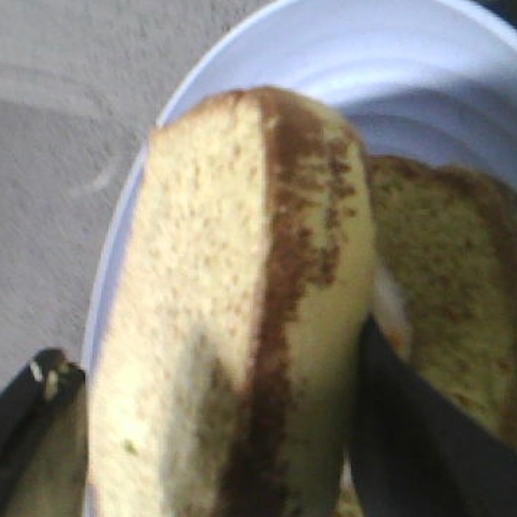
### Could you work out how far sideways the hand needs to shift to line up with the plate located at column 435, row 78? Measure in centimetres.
Close to 5.8 centimetres right.

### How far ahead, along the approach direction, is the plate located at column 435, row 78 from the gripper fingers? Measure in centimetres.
Around 8.5 centimetres forward.

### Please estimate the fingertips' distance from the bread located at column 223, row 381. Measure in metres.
Around 0.011 metres to the bread located at column 223, row 381.

